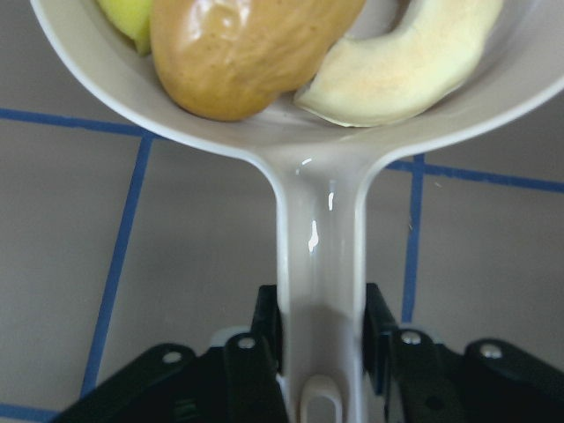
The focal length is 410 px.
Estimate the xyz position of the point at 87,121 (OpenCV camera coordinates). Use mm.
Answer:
(-171, -76, 350)

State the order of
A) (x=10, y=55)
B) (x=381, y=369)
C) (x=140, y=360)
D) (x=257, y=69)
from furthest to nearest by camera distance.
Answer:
(x=10, y=55), (x=257, y=69), (x=381, y=369), (x=140, y=360)

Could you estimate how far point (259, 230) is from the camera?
1.084ft

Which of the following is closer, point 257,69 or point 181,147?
point 257,69

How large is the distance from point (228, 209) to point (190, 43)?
19.3 centimetres

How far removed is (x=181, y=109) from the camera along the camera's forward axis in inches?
6.83

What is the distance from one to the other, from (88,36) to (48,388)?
26.1 centimetres

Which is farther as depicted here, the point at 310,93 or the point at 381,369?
the point at 310,93

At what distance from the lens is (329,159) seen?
0.473 feet

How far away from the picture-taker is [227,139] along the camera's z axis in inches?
5.91

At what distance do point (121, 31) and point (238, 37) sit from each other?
2.54 inches

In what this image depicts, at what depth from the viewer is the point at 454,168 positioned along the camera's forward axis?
0.35 meters

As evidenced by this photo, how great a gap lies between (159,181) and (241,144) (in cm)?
21.3

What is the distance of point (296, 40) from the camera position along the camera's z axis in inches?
5.93

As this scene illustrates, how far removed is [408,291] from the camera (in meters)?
0.33

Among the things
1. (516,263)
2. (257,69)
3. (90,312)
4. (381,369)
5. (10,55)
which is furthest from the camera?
(10,55)

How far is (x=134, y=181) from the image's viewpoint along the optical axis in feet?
1.11

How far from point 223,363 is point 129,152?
0.28 m

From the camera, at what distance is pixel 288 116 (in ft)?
0.61

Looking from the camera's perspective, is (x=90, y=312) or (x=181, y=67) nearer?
(x=181, y=67)

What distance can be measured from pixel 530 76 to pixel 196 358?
14.6 cm

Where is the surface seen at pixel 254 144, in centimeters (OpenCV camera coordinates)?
(-1.2, -2.3, 14.8)

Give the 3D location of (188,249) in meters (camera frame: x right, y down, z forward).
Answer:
(-0.080, 0.031, 0.327)
